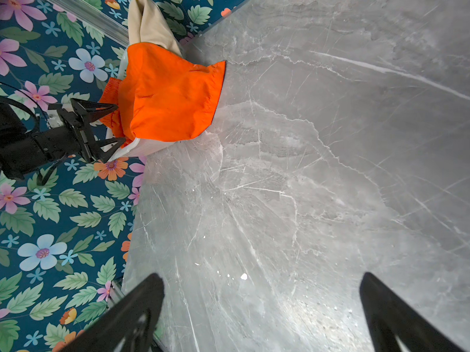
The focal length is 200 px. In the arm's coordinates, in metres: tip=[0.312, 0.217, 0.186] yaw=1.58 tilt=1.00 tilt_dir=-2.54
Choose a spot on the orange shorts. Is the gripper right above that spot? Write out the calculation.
Orange shorts: at (166, 100)
Going straight down, the gripper lands at: (358, 255)
Gap right in the image ≈ -0.307 m
Gap up in the image ≈ 0.275 m
Image right, in the arm's axes = (cos(yaw), sin(yaw)) = (cos(1.58), sin(1.58)) = (-0.009, 1.000)
Image up, in the arm's axes = (-sin(yaw), cos(yaw)) = (-1.000, -0.009)
Move = gap right × image right + gap up × image up = -0.307 × (-0.009, 1.000) + 0.275 × (-1.000, -0.009) = (-0.272, -0.309) m
Goal = tip + move = (0.312, 0.217) + (-0.272, -0.309) = (0.040, -0.092) m
Length of the move = √((-0.272)² + (-0.309)²) = 0.412 m
Lined up (within 0.02 m)? 0.412 ≥ 0.02, so no
